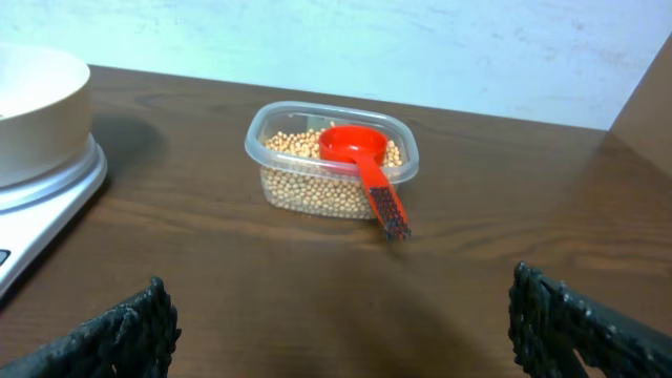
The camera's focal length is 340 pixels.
alignment offset from the gripper's centerline to the white bowl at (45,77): Left 11 inches / up 1 inch
the scale at (43,201) depth estimate: 11 inches
left/right shift for the scale at (43,201): Left 9 inches
the scoop at (353,143) along-axis distance ahead of gripper: 10 inches
